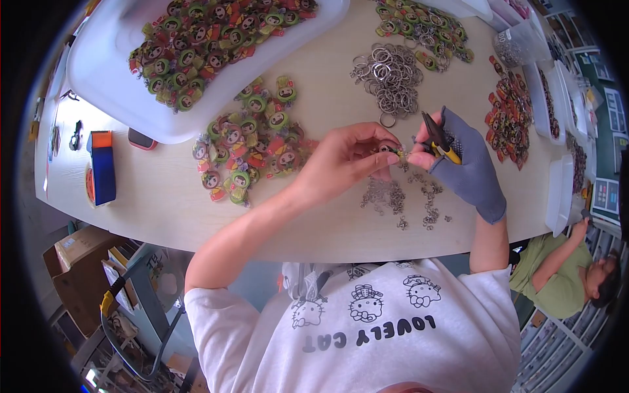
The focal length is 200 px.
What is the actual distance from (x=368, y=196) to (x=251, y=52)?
263 mm

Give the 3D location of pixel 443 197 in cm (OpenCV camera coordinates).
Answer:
(18.6, 0.4, 29.1)

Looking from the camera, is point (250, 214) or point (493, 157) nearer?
point (250, 214)

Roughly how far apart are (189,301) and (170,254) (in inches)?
34.61

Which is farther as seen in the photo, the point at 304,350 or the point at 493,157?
the point at 493,157

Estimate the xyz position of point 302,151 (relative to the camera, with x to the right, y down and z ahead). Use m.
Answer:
(-0.034, -0.055, 0.251)

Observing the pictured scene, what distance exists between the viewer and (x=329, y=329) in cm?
19.7

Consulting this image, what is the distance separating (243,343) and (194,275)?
0.116m

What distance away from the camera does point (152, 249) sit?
680 mm

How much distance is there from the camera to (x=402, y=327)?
17.9 cm

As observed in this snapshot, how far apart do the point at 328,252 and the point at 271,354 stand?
17.2 cm

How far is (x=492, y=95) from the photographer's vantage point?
0.860 feet

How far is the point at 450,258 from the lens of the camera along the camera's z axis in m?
0.325

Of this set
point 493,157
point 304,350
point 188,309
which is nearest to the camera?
point 304,350

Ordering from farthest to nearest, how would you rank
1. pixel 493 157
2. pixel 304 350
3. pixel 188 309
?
pixel 493 157 → pixel 188 309 → pixel 304 350

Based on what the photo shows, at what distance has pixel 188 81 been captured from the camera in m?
0.193

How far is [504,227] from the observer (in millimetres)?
189

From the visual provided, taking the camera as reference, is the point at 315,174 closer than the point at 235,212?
Yes

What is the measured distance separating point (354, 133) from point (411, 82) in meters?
0.159

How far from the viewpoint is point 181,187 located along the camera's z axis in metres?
0.254

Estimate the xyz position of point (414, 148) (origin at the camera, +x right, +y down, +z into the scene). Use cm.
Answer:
(9.1, -5.0, 19.8)

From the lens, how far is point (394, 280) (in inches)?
9.66

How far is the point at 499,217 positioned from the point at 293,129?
0.926 ft
